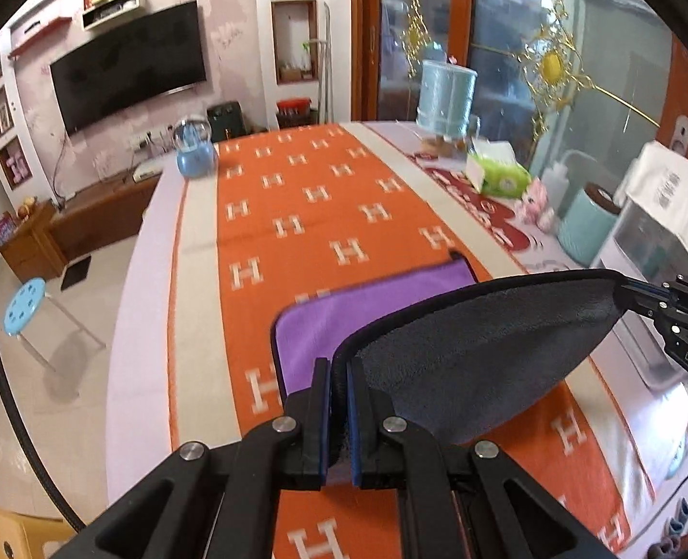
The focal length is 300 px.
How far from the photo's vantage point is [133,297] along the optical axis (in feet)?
1.19

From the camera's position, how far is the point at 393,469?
0.202 feet

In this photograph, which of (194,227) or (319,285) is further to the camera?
(194,227)

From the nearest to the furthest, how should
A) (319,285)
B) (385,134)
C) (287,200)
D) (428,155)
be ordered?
(319,285) → (287,200) → (428,155) → (385,134)

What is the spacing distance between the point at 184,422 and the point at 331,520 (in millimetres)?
178

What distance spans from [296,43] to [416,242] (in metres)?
1.90

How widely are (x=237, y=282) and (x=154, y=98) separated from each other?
195.8cm

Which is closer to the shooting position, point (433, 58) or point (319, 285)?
point (319, 285)

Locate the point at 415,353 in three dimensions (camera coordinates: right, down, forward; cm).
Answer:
(3.2, 3.3, 12.7)

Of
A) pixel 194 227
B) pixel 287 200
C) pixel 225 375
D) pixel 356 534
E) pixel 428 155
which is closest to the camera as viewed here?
pixel 356 534

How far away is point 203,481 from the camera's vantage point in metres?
0.05

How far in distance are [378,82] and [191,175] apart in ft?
3.81

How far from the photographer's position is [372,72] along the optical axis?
1266 millimetres

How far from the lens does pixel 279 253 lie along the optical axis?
1.404 ft

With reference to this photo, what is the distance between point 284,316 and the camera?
0.34 meters

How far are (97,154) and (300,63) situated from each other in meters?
1.59

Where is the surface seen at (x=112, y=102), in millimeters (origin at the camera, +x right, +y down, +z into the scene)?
(-1506, -1205, 1242)

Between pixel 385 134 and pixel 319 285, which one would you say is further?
pixel 385 134

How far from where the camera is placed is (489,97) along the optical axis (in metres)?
0.68

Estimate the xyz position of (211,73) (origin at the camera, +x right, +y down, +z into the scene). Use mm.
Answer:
(-855, -1384, 1470)

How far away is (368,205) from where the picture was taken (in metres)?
0.52

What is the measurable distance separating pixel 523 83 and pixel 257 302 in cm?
81.9

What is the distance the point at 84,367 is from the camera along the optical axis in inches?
39.53
